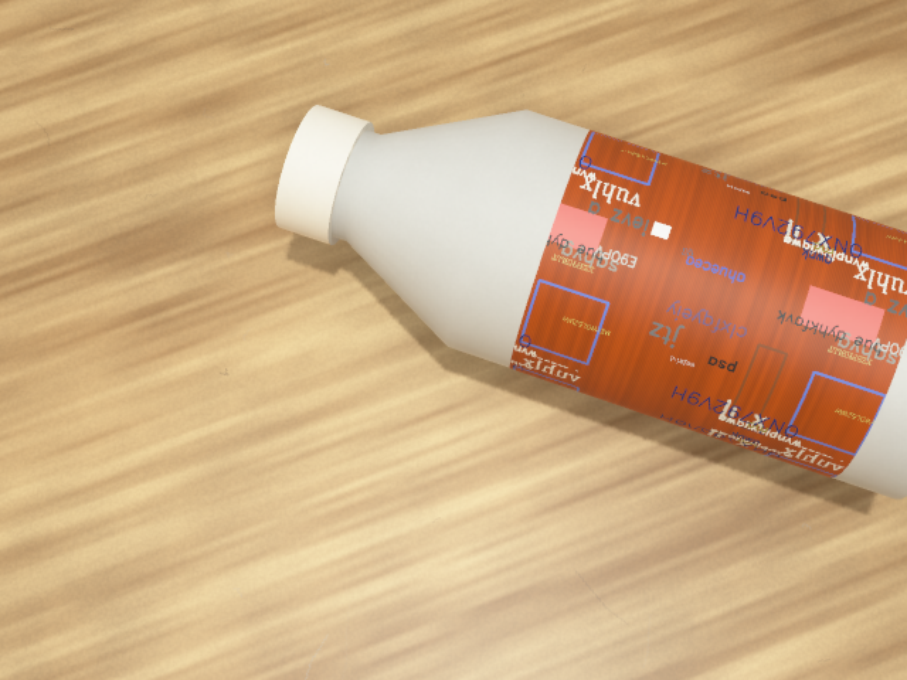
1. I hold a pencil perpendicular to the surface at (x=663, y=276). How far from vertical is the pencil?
16 deg.
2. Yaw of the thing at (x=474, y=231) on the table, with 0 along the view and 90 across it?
70 deg.
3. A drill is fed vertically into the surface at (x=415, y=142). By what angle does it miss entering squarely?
39 deg.
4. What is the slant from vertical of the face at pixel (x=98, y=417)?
90 deg.
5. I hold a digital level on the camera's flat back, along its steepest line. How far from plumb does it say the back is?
75 deg.
